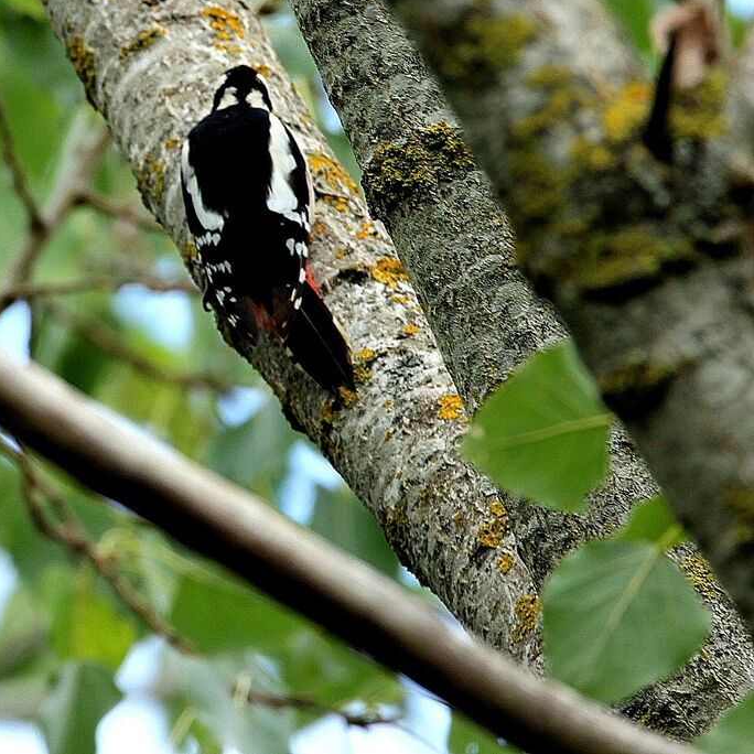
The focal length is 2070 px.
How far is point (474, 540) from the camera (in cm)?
132.7
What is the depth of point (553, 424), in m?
1.177
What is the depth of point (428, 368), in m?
1.401
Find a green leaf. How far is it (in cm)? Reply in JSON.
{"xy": [545, 431], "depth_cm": 117.6}
